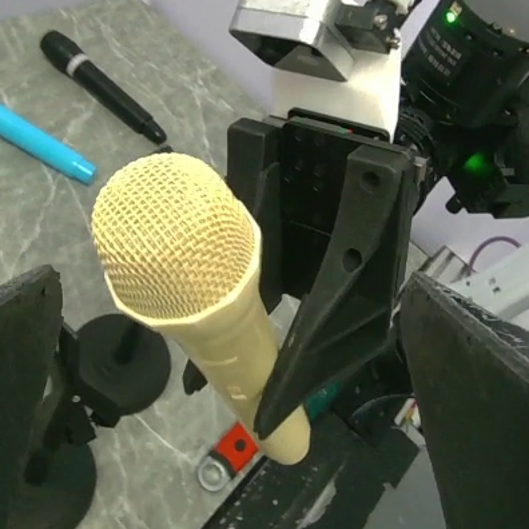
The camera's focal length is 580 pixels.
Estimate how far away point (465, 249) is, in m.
0.930
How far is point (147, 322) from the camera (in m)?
0.170
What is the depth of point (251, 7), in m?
0.227
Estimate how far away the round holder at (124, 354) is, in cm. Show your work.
Physical span: about 10.8 cm
Opposite edges: (84, 325), (161, 393)
Span in the image = sqrt((161 - 84)^2 + (393 - 325)^2) = 103 px
Distance = focal length * physical span / span in the image = 580 * 10.8 / 103 = 60.8 cm
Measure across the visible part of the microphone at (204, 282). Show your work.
Physical span: about 4.3 cm
Opposite edges: (158, 331), (258, 227)
Span in the image = sqrt((258 - 158)^2 + (331 - 227)^2) = 144 px
